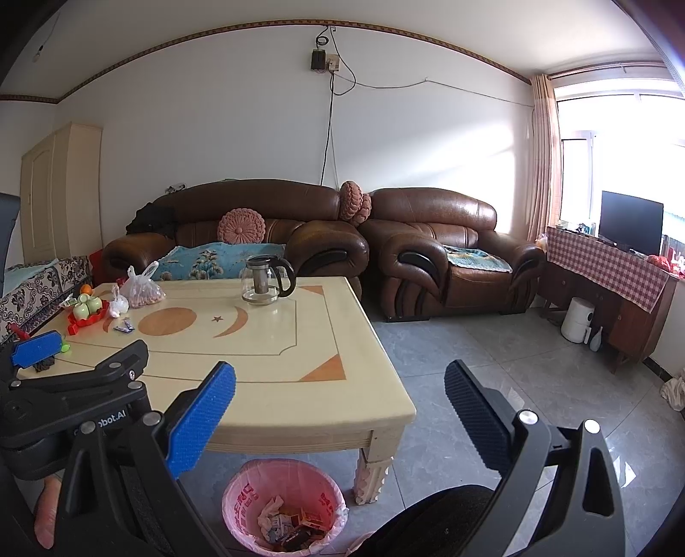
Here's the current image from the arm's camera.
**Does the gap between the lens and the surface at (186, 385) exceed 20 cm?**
Yes.

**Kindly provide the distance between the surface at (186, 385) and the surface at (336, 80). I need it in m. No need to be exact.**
Approximately 2.56 m.

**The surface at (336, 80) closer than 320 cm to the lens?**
Yes.

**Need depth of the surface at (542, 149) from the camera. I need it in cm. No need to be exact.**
Approximately 201 cm.

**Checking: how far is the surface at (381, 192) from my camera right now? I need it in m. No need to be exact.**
Approximately 2.12 m.

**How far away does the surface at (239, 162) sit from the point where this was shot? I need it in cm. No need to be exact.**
Approximately 201 cm.

